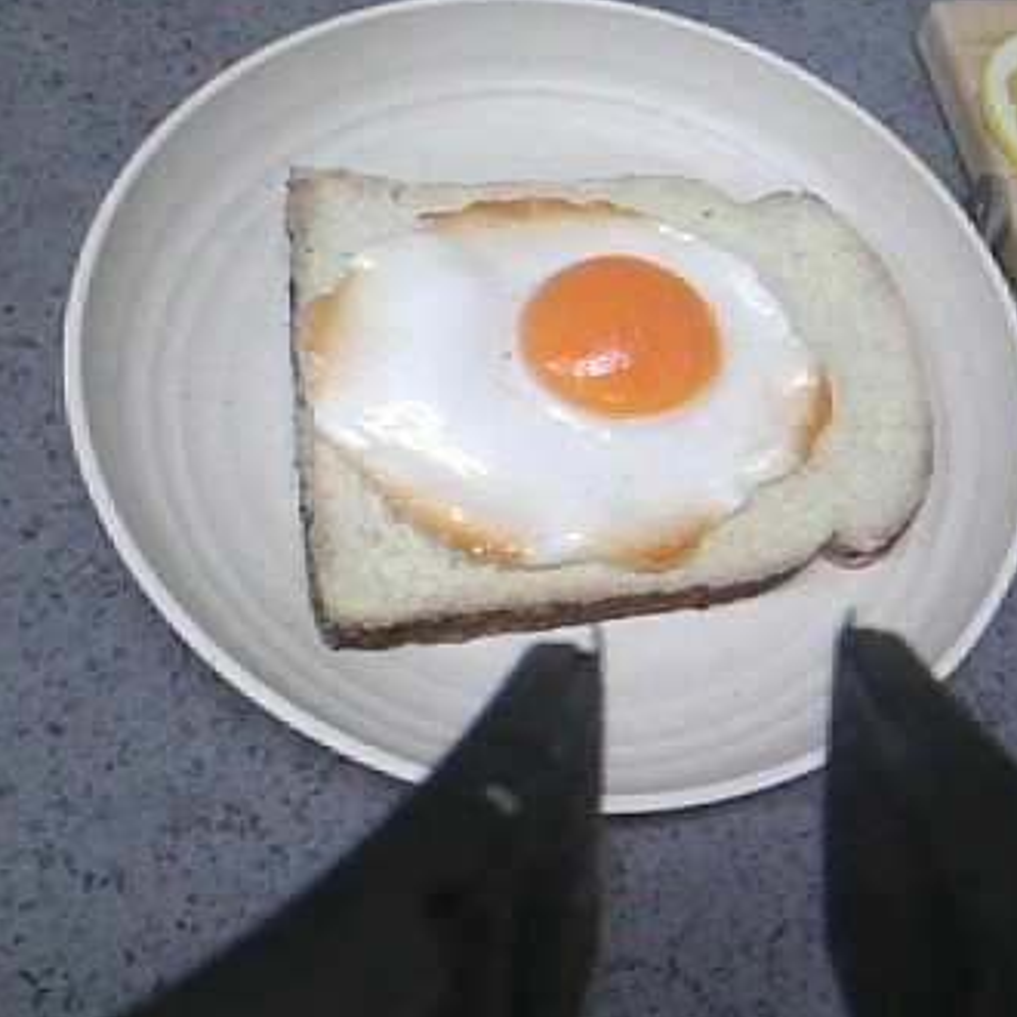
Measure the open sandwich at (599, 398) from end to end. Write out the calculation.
Physical span ≈ 13.3 cm
Edge pixels: (298, 410), (926, 385)
Apparent span = √((926 - 298)² + (410 - 385)²) = 628 px
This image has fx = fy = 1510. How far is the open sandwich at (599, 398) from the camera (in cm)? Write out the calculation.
Distance = focal length × physical span / apparent span = 1510 × 13.3 / 628 = 32.0 cm
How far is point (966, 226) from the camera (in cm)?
34.8
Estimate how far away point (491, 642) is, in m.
0.294
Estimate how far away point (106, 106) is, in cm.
34.9
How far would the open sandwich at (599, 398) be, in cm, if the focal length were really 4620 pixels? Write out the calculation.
Distance = focal length × physical span / apparent span = 4620 × 13.3 / 628 = 97.8 cm
